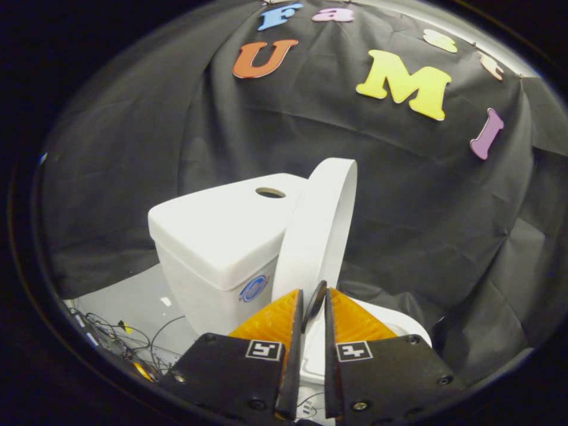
- Is the spot at pixel column 403, row 106 less than 40 centimetres from the camera?
- no
- Is the spot at pixel column 232, row 145 less than 60 centimetres from the camera?
- no
- Is the spot at pixel column 311, row 265 less than 5 centimetres from the camera?
- no
- Is the spot at pixel column 262, row 236 less than 36 centimetres from the camera?
- yes
- Is the spot at pixel column 193, row 201 less than 34 centimetres from the camera?
- yes
